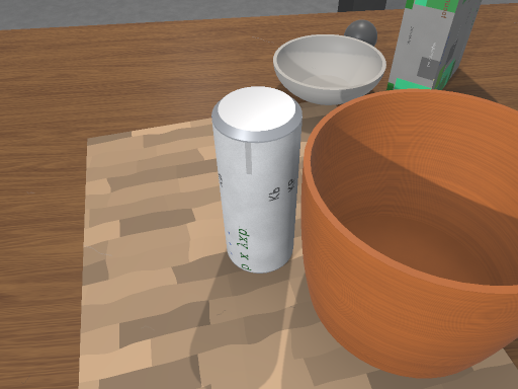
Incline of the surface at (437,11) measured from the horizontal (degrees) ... 90°
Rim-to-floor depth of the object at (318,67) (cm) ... 4 centimetres
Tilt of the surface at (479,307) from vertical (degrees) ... 0°
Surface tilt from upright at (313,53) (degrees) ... 36°
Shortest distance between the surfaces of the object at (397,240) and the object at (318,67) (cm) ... 12 centimetres
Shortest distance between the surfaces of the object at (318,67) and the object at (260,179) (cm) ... 15 centimetres
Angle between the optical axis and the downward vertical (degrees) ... 44°
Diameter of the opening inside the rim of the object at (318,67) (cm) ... 12 centimetres
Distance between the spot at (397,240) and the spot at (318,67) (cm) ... 26 centimetres
